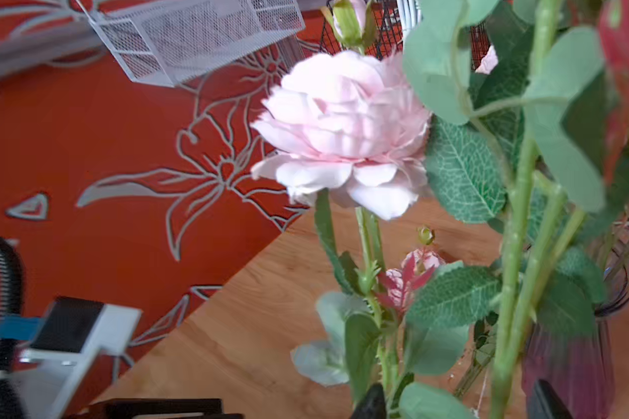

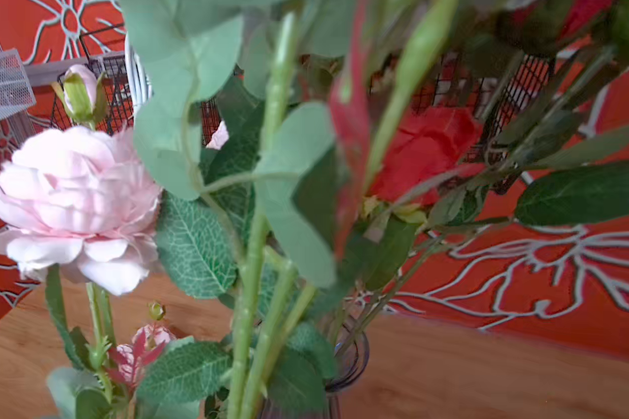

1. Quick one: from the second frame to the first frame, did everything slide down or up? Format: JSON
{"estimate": "up"}
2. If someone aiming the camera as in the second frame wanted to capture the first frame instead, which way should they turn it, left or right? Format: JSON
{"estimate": "left"}
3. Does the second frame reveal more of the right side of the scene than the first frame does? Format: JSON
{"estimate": "yes"}
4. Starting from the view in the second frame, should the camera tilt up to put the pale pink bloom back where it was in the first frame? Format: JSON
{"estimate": "no"}
